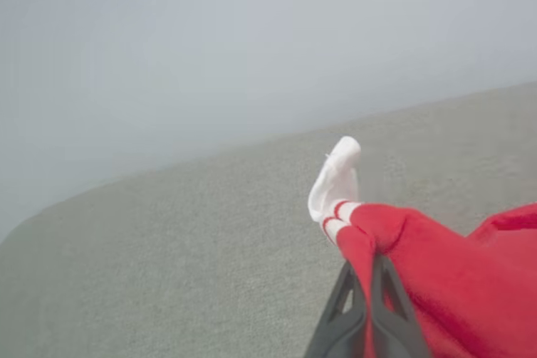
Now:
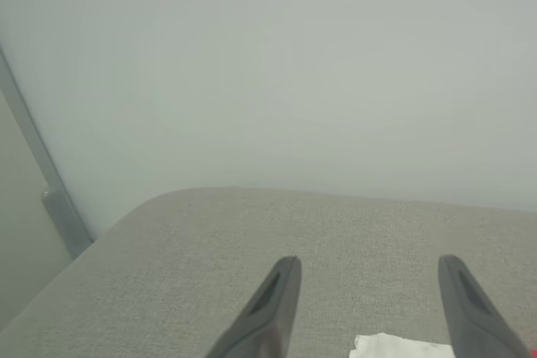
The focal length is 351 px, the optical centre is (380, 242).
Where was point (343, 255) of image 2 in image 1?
[219, 236]
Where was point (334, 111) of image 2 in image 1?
[170, 54]
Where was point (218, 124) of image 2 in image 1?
[47, 118]
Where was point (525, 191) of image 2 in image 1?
[429, 77]
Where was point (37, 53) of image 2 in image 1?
out of view
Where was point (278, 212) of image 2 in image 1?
[140, 206]
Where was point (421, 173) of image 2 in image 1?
[306, 94]
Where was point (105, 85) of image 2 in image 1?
out of view
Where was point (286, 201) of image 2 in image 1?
[150, 188]
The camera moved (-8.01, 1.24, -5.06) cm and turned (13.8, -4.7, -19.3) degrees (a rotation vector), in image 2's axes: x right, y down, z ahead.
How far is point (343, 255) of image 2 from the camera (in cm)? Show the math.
Match in image 1: (219, 236)
Lens distortion: small
Corrected for the turn = (219, 236) rotated by (-13.8, 4.7, 19.3) degrees = (248, 271)
Parallax in x = 248 - 343 = -95 px
Pixels from centre = 248 - 380 = -132 px
Depth = (focal length * move right - pixels from centre * move ahead) / parallax = (351 * (-8.01) - (-132) * (-5.06)) / (-95) = (-2811.51 - 667.92) / (-95) = -3479.43 / (-95) = 36.6 cm
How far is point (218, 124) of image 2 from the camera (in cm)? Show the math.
Match in image 1: (47, 118)
Lens distortion: too large to triangulate
Depth ~ 58.7 cm
